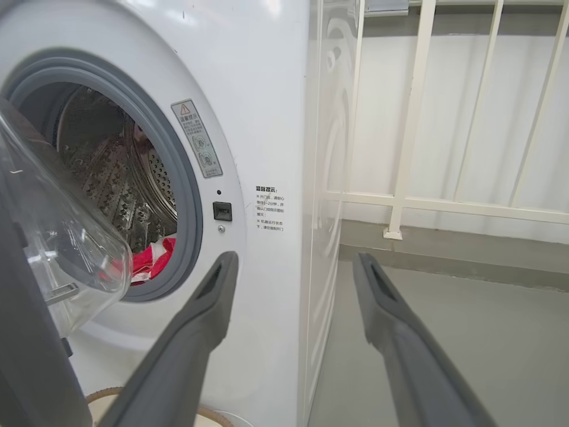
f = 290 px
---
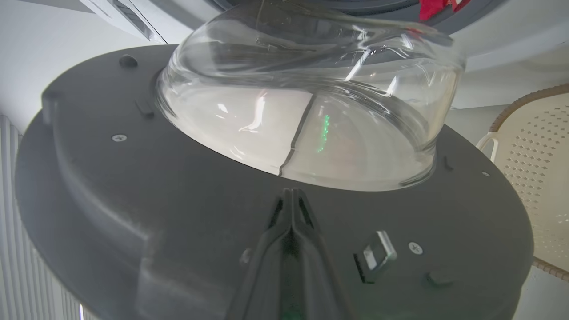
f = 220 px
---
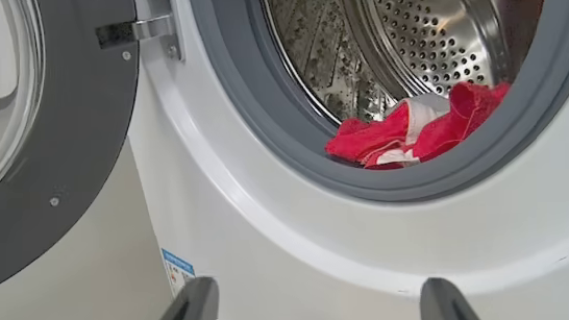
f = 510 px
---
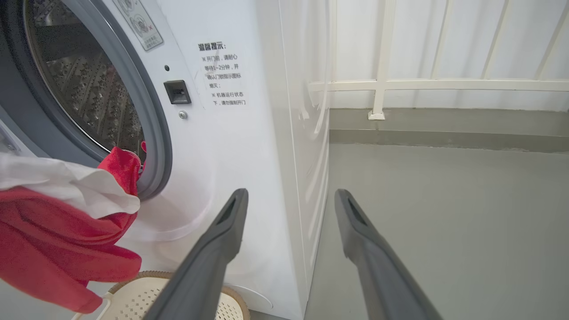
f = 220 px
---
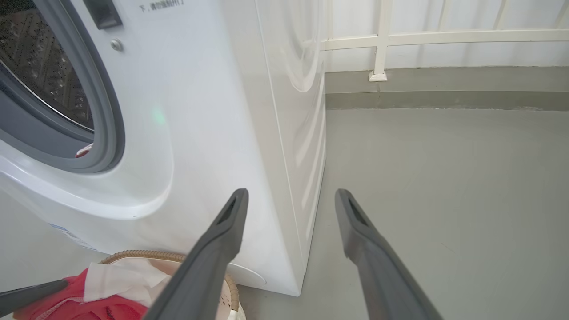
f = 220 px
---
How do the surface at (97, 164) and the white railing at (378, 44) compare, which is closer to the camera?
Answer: surface at (97, 164)
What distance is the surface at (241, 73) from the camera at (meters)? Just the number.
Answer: 0.137
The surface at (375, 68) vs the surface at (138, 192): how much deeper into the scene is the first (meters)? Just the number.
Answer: 0.690
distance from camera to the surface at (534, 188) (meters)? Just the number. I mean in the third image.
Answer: 0.340
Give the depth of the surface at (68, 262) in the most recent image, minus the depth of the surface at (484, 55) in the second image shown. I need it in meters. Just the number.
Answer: 0.296
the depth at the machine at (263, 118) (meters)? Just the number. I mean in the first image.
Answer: 0.275
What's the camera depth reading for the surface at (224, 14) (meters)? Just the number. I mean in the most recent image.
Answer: 0.114
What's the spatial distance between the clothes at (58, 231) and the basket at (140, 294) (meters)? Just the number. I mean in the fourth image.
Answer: 0.309
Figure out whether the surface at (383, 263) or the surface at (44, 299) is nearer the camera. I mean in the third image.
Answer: surface at (383, 263)
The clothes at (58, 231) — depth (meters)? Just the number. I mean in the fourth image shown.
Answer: 0.211
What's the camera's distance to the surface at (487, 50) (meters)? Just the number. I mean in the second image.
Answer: 0.269
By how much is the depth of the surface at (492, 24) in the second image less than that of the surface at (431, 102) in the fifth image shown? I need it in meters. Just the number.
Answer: 0.637
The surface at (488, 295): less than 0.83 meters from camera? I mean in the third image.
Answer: yes
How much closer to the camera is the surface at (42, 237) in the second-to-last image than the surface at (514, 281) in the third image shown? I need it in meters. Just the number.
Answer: 0.146
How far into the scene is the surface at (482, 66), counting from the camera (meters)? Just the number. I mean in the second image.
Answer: 0.304
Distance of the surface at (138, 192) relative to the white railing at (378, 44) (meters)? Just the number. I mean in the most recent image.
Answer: 1.072
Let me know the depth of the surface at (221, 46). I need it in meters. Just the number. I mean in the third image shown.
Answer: 0.499
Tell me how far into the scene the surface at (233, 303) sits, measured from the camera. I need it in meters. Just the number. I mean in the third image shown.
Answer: 0.627
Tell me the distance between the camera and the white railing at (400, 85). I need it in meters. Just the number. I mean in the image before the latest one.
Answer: 1.012
